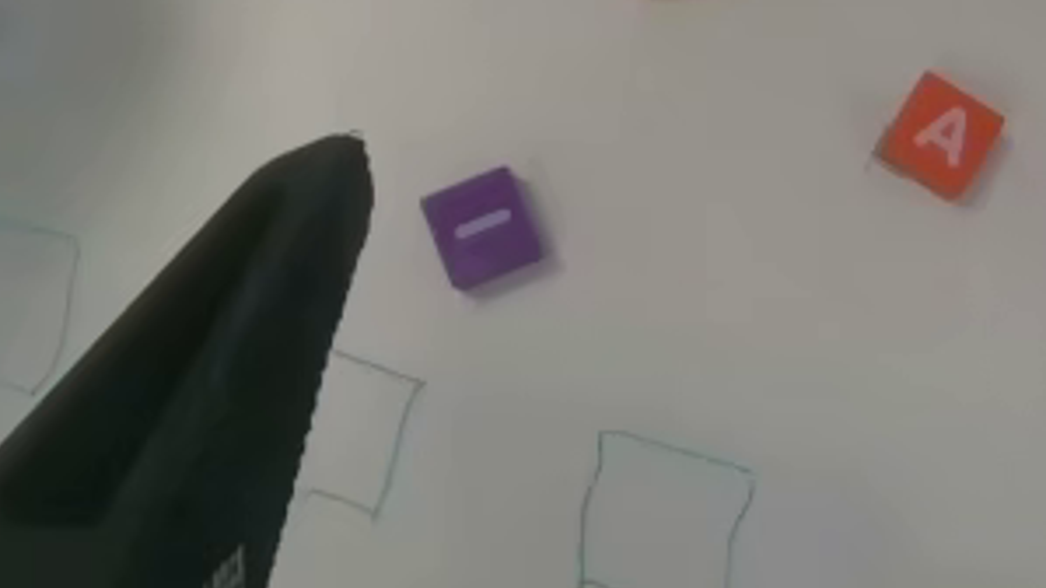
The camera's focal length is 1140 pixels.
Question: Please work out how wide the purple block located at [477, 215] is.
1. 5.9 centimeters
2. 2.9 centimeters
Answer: 2.

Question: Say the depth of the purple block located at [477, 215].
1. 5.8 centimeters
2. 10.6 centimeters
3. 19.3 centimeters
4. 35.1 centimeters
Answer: 4.

